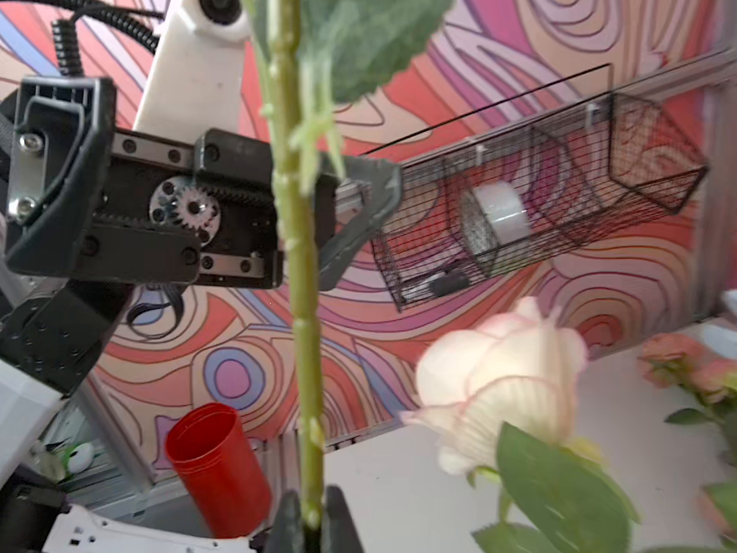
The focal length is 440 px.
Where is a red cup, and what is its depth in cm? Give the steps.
Position in the image: (212, 457)
Edge pixels: (186, 487), (254, 457)
Span in pixels = √((254 - 186)² + (487 - 457)²) = 74 px
Actual span ≈ 9.8 cm
Distance = focal length × actual span / span in pixels = 440 × 9.8 / 74 = 58.3 cm
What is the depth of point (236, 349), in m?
0.707
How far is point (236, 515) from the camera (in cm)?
62.1
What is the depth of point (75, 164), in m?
0.129
